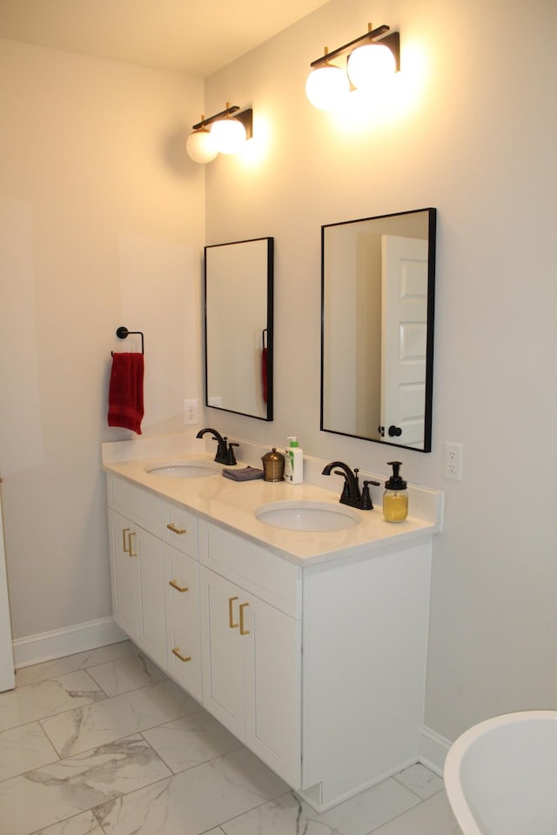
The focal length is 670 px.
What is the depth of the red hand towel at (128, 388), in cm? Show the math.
Edges: (128, 352), (125, 429)
Physical size ≈ 34.3 cm
Apparent size = √((128 - 125)² + (429 - 352)²) = 77 px
Distance from the camera = focal length × physical size / apparent size = 670 × 34.3 / 77 = 298.5 cm
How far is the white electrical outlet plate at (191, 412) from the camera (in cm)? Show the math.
Edges: (191, 399), (191, 425)
Physical size ≈ 13.0 cm
Apparent size = 425 - 399 = 26 px
Distance from the camera = focal length × physical size / apparent size = 670 × 13.0 / 26 = 335.0 cm
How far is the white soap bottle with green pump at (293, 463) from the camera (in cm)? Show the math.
Edges: (294, 436), (293, 484)
Physical size ≈ 19.0 cm
Apparent size = √((294 - 293)² + (484 - 436)²) = 48 px
Distance from the camera = focal length × physical size / apparent size = 670 × 19.0 / 48 = 265.2 cm
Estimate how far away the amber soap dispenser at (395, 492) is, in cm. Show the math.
Edges: (395, 461), (395, 523)
Physical size ≈ 20.0 cm
Apparent size = 523 - 461 = 62 px
Distance from the camera = focal length × physical size / apparent size = 670 × 20.0 / 62 = 216.1 cm
